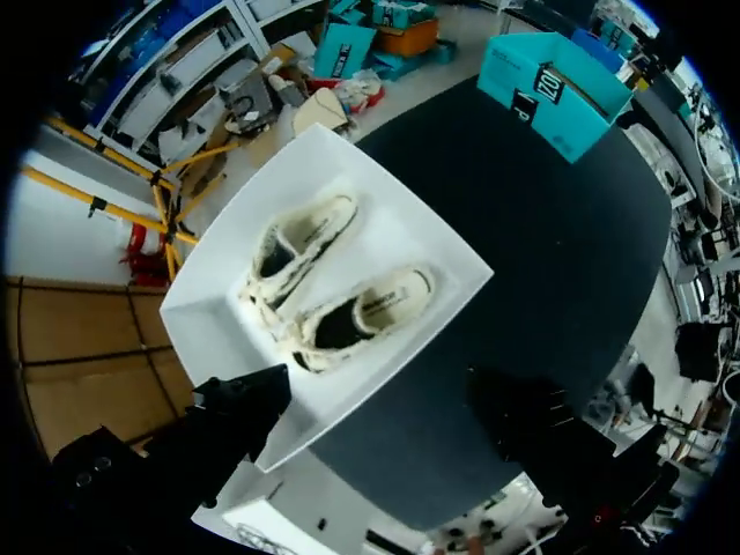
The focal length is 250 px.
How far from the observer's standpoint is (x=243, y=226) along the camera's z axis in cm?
31.7

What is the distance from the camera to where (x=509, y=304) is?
13.81 inches

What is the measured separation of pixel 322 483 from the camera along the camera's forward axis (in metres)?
0.936

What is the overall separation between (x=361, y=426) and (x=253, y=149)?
1.625 m

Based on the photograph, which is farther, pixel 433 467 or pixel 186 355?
pixel 433 467

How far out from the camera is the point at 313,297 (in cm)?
38.3

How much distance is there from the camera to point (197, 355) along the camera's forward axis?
0.271 metres

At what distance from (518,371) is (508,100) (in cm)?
55.0

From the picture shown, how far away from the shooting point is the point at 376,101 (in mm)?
1240

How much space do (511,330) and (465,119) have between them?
1.364ft

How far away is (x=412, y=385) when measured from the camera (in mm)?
355

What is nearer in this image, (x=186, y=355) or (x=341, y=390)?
(x=186, y=355)

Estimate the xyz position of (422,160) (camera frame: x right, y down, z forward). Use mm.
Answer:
(75, -227, 392)

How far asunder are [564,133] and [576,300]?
13.00 inches

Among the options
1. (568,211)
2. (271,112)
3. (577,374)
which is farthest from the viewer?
(271,112)

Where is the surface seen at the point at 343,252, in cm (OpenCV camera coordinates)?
(-5.9, -5.5, 38.4)

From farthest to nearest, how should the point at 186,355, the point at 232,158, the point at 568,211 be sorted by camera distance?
the point at 232,158
the point at 568,211
the point at 186,355

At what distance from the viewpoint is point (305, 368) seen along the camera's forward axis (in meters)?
0.321

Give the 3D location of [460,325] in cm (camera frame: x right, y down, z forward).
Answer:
(12.2, 5.9, 35.7)

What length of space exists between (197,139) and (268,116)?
882 mm

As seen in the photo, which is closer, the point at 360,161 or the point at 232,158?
the point at 360,161

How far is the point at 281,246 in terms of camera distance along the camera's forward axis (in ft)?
0.990

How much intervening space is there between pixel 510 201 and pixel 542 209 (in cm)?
6.9
